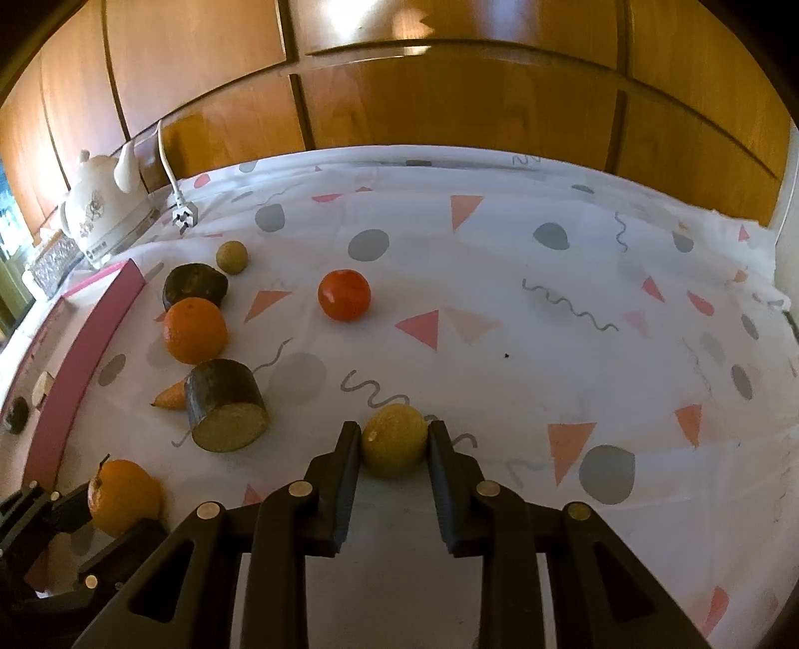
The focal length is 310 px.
how wide would u say the tomato is
No need to be exact.
=> about 0.03 meters
Would a 0.01 meters slot accommodate the small round yellow-brown fruit located at [395, 436] widthwise? Return a boolean.
=> false
Depth comparison between the cut dark chunk located at [228, 415] and the tomato: which is farther?
=> the tomato
Calculate the distance from the tomato located at [345, 296] to the orange located at [195, 332]. No need to be exact.
=> about 0.09 meters
How far is the small round yellow-brown fruit located at [395, 436] from where the picture was taken? No need to be exact.
=> about 0.11 meters
